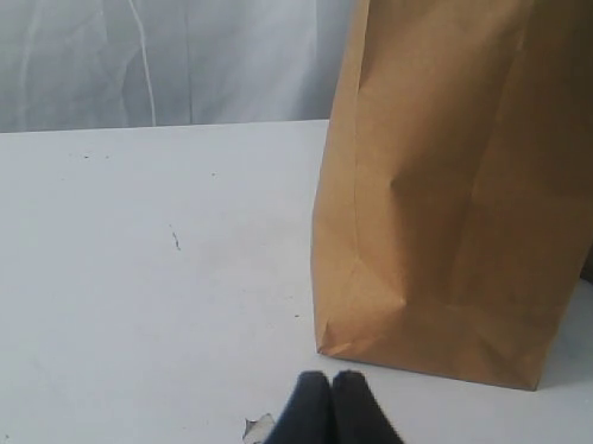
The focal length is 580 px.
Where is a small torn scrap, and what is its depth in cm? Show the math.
Position in the image: (258, 430)
Edges: (244, 442), (269, 414)
Size in the image = sqrt((269 - 244)^2 + (442 - 414)^2) = 38 px
True size ≈ 2.1 cm
Depth = focal length * true size / size in the image = 580 * 2.1 / 38 = 32.1 cm
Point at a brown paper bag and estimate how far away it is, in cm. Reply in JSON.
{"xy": [485, 113], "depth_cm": 26.4}
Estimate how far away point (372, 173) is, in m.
0.289
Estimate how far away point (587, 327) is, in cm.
43.0
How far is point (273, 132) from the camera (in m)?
0.752
